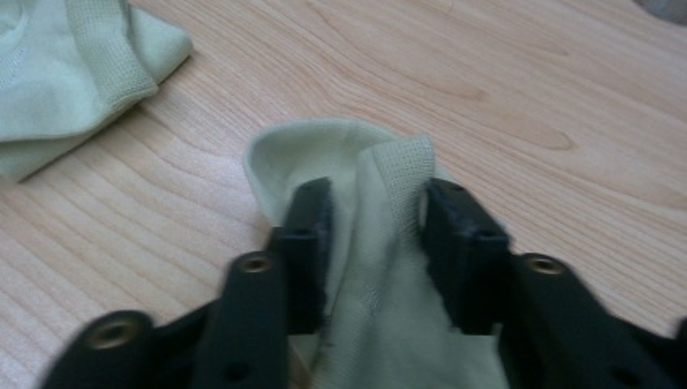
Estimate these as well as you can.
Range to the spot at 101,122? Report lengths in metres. 0.113 m
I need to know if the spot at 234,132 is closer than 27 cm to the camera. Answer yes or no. Yes
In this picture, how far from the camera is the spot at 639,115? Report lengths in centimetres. 16.5 cm
